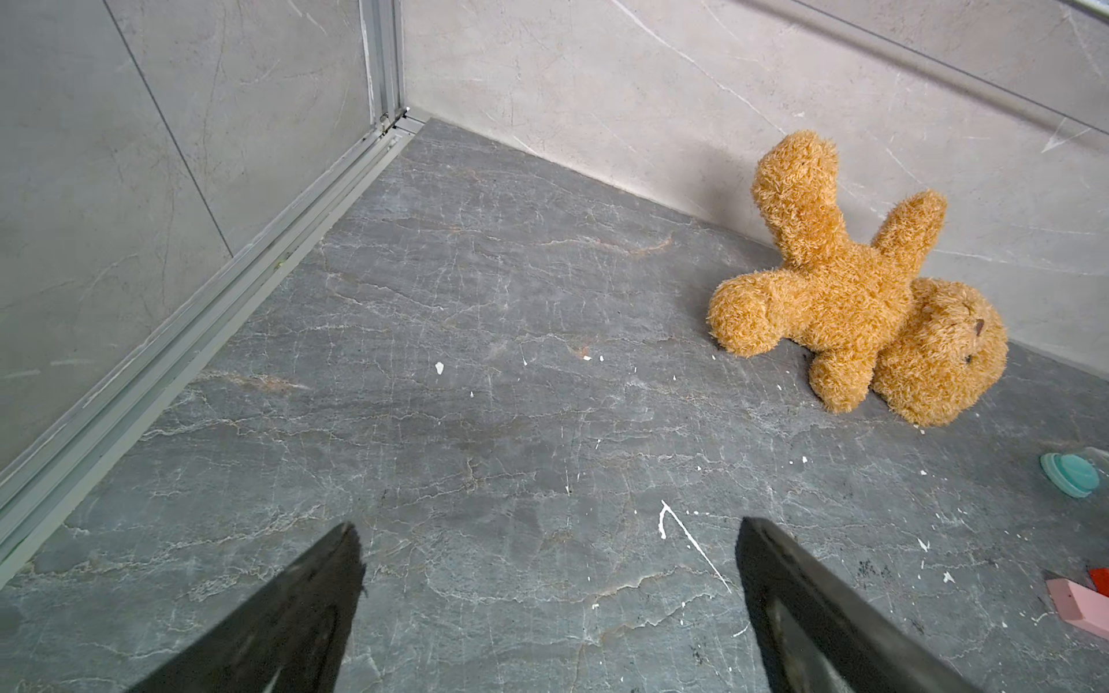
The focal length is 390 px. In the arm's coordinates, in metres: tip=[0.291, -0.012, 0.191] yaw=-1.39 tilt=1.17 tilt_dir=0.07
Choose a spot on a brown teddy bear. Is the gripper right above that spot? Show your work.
Brown teddy bear: pixel (837, 299)
Spot straight below the gripper: (483, 621)
Error right in the image ≈ 0.310 m
Error up in the image ≈ 0.241 m
Image right, in the arm's axes = (cos(yaw), sin(yaw)) = (cos(-1.39), sin(-1.39)) = (0.180, -0.984)
Image up, in the arm's axes = (-sin(yaw), cos(yaw)) = (0.984, 0.180)
Move = error right * image right + error up * image up = 0.310 * (0.180, -0.984) + 0.241 * (0.984, 0.180) = (0.293, -0.262) m
Goal = tip + move = (0.291, -0.012) + (0.293, -0.262) = (0.584, -0.274) m
Distance to move = sqrt(0.293^2 + (-0.262)^2) = 0.393 m
Lined up (within 0.02 m)? 0.393 >= 0.02, so no
